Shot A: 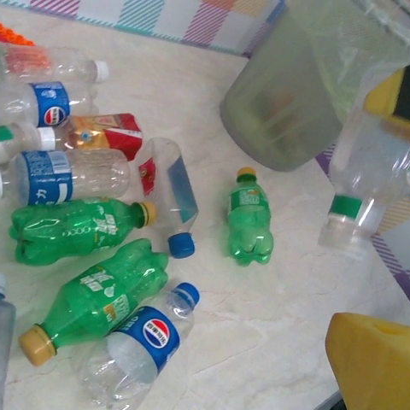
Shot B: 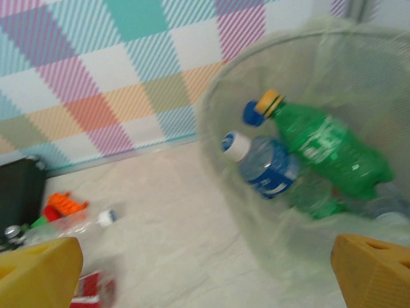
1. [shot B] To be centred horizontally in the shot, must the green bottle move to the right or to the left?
left
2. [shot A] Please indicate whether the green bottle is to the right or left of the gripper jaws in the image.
left
